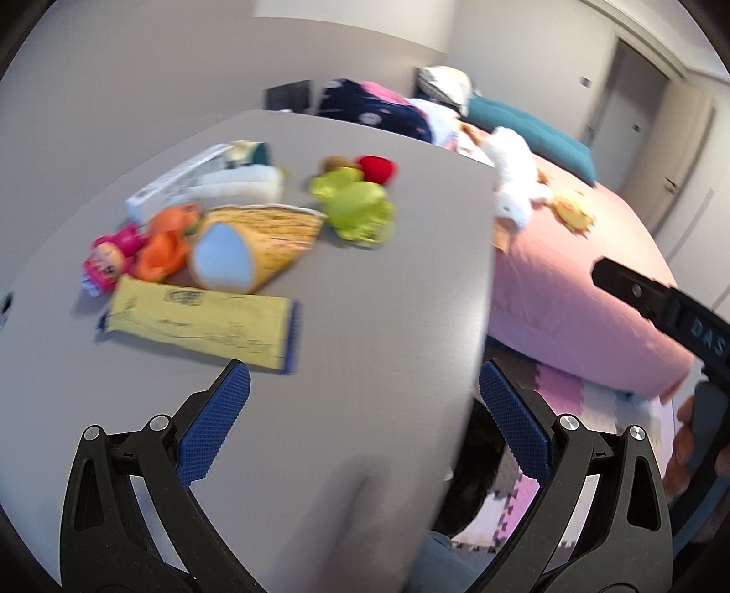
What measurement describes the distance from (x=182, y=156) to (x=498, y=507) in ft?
3.86

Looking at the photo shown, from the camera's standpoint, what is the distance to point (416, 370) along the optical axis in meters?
0.16

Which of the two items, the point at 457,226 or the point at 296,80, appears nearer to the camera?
the point at 457,226

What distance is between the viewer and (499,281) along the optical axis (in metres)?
0.84

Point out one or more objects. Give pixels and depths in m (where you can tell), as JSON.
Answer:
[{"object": "white box", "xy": [178, 183], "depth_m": 0.230}, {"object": "grey table", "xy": [388, 297], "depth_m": 0.197}, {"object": "opened yellow snack bag", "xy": [260, 242], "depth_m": 0.165}, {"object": "pink doll", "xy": [112, 258]}, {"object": "flat yellow wrapper", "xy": [201, 326], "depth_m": 0.144}, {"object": "red ball", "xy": [377, 169], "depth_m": 0.276}]

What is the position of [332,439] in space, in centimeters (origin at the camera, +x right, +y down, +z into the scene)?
(-1.8, 7.8, 13.2)

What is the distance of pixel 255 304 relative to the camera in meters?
0.16

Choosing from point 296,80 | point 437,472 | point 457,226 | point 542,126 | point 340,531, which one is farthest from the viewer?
point 542,126

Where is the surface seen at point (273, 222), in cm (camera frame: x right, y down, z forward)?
(-7.2, -5.2, 20.6)

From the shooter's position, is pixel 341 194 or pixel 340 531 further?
pixel 341 194

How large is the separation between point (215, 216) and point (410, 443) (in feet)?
0.72

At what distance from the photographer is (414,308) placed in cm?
19.5

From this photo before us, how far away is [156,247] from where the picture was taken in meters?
0.17

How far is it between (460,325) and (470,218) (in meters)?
0.14

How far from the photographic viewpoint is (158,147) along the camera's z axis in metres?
0.31

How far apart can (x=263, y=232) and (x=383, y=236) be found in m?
0.10

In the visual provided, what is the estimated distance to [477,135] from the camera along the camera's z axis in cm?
131.8

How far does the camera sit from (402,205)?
0.27 meters
